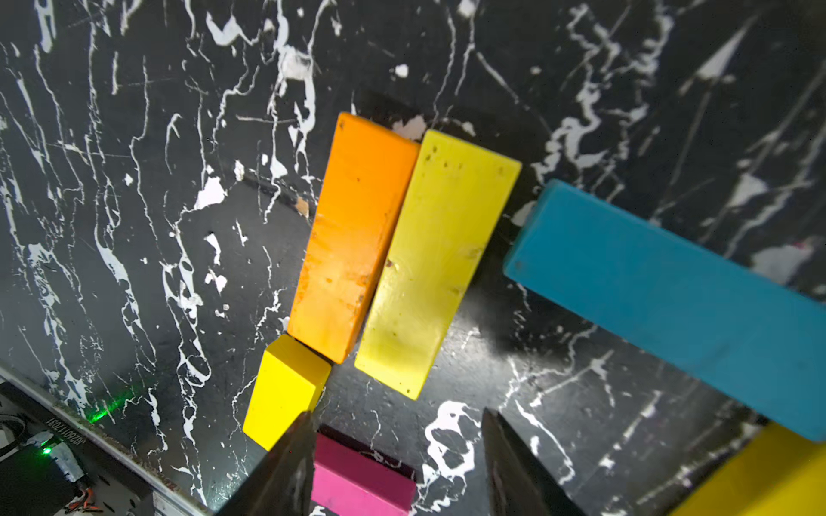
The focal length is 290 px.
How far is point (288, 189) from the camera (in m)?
0.123
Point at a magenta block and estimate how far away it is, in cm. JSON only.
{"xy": [357, 488], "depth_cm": 14.2}
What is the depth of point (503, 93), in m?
0.089
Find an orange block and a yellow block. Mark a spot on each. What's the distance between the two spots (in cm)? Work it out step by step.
Orange block: at (371, 162), depth ≈ 9.5 cm
Yellow block: at (463, 179), depth ≈ 8.6 cm
Difference across the image ≈ 2.9 cm
Depth difference = 9.5 − 8.6 = 0.9 cm
Distance = √(difference across the image² + depth difference²) = √(2.9² + 0.9²) = 3.0 cm
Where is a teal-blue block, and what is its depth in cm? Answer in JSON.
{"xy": [741, 332], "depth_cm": 7.5}
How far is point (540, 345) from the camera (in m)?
0.108
